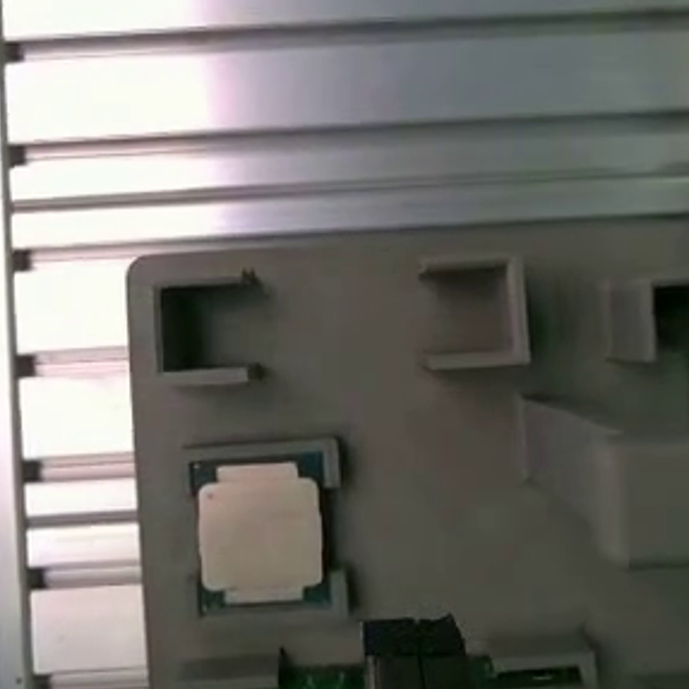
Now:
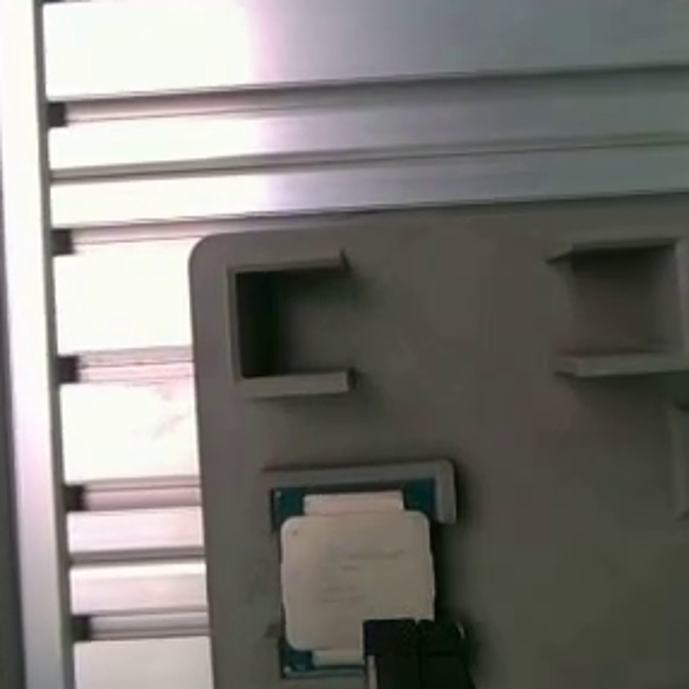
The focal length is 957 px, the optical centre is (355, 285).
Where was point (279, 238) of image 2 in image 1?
[200, 258]
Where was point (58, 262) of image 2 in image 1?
[18, 278]
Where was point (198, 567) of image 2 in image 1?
[132, 527]
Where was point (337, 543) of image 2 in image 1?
[244, 505]
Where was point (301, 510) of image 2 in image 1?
[214, 478]
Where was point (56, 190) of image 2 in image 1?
[16, 218]
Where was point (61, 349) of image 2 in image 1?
[20, 349]
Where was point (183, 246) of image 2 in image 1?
[121, 264]
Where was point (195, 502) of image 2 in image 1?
[130, 475]
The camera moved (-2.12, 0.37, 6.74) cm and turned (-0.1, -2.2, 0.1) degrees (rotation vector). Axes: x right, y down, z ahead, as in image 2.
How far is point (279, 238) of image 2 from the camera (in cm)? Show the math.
Match in image 1: (200, 258)
Lens distortion: small
With the camera's turn undone = (200, 258) rotated by (0.1, 2.2, -0.1) degrees = (237, 257)
Disparity in x = 237 - 279 = -42 px
Pixels from centre = 237 - 355 = -118 px
Depth = (focal length * move right - pixels from centre * move ahead) / disparity = (957 * (-2.12) - (-118) * 6.74) / (-42) = (-2028.84 - (-795.32)) / (-42) = -1233.52 / (-42) = 29.4 cm
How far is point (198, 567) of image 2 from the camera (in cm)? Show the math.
Match in image 1: (132, 527)
Lens distortion: small
With the camera's turn undone = (132, 527) rotated by (0.1, 2.2, -0.1) degrees = (171, 524)
Disparity in y = 524 - 567 = -43 px
Pixels from centre = 524 - 285 = 239 px
Depth = (focal length * move down - pixels from centre * move ahead) / disparity = (957 * 0.37 - 239 * 6.74) / (-43) = (354.09 - 1610.86) / (-43) = -1256.77 / (-43) = 29.2 cm
